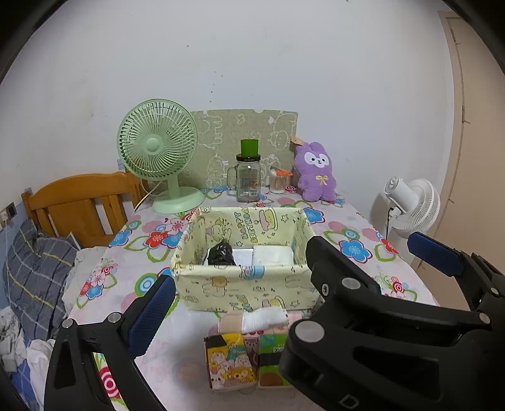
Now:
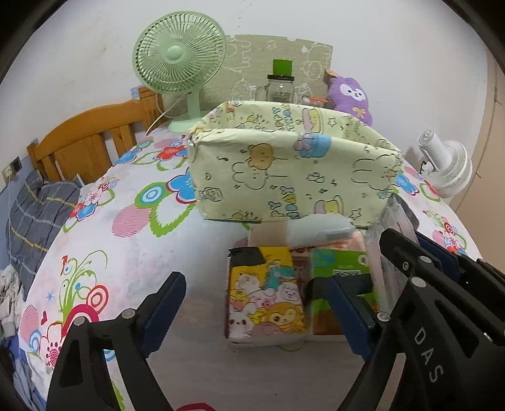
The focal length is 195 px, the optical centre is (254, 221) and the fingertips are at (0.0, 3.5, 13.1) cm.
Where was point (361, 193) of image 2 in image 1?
[296, 292]
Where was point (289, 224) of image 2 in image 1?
[244, 317]
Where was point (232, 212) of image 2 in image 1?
[206, 307]
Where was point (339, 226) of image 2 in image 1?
[277, 318]
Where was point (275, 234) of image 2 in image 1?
[235, 323]
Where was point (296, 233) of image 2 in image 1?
[249, 323]
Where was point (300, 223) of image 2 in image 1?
[251, 317]
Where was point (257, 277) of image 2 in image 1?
[222, 353]
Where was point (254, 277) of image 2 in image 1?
[221, 353]
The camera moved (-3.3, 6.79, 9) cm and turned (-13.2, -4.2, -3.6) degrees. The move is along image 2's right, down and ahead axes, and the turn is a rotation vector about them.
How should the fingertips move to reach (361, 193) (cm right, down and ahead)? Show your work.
In image 1: (296, 292)
Lens distortion: too large to triangulate
Depth by eye: about 16.6 cm
Right of the camera: about 10.3 cm
Down from the camera: about -2.7 cm
Offset = (right, down, depth) - fingertips = (10.3, -2.7, 16.6) - (0.0, 3.5, 13.1) = (10.3, -6.2, 3.5) cm
Would closing now pinch that exact spot? no
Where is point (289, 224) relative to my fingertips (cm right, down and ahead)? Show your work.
In image 1: (244, 317)
Lens distortion: too large to triangulate
Depth by eye: about 17.5 cm
Right of the camera = (x - centre x) * depth / focal length = (289 - 254) * 17.5 / 195 = 3.1 cm
Down from the camera = (y - centre y) * depth / focal length = (224 - 221) * 17.5 / 195 = 0.3 cm
Offset = (right, down, depth) - fingertips = (3.1, 0.3, 17.5) - (0.0, 3.5, 13.1) = (3.1, -3.2, 4.4) cm
Would closing now pinch that exact spot? no
